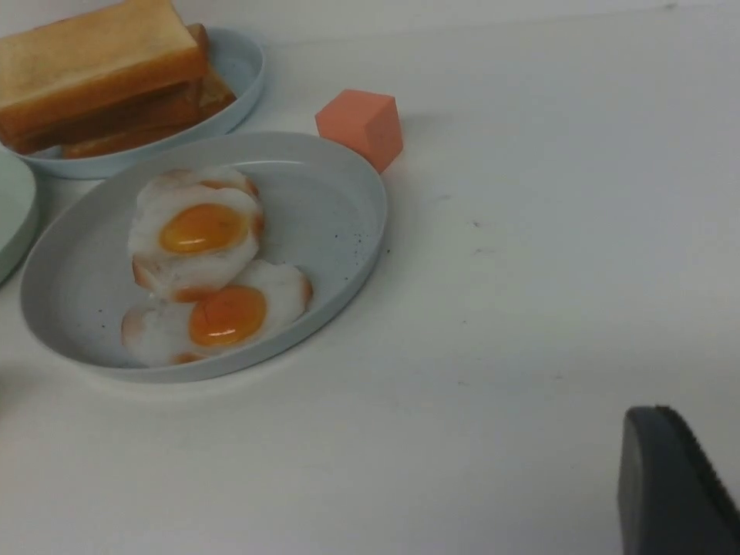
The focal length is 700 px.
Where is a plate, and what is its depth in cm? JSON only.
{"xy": [321, 187], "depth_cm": 41.3}
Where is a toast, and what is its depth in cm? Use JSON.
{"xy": [105, 56], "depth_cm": 44.8}
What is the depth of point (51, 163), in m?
0.443
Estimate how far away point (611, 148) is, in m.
0.408
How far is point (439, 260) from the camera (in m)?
0.357
